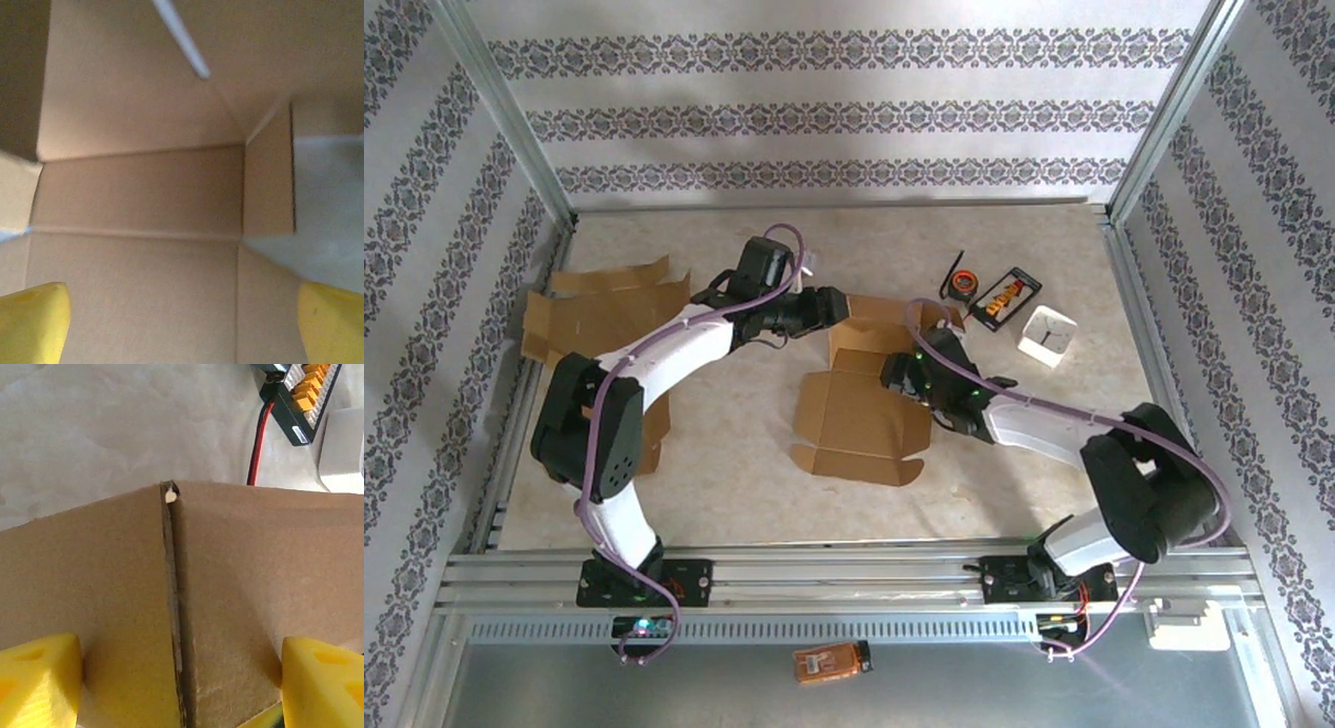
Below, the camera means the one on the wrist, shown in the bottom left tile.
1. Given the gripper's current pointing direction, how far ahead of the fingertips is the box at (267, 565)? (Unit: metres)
Roughly 0.009 m.
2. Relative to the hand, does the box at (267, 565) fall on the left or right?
Pretty sure it's right.
